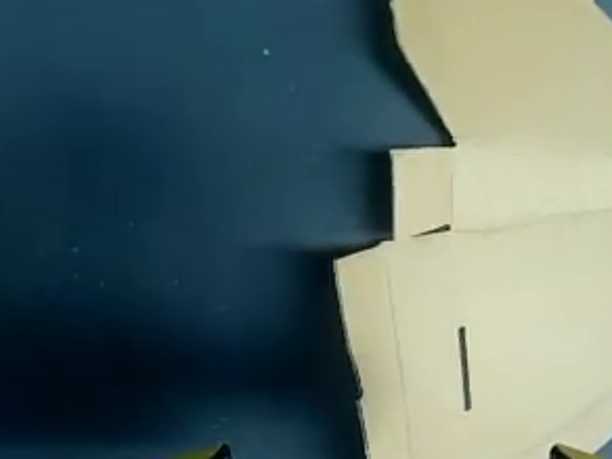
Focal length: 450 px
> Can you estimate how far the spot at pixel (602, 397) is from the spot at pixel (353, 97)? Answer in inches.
10.9in
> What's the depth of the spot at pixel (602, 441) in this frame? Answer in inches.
10.0in
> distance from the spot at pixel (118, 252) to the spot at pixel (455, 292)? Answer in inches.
5.8in
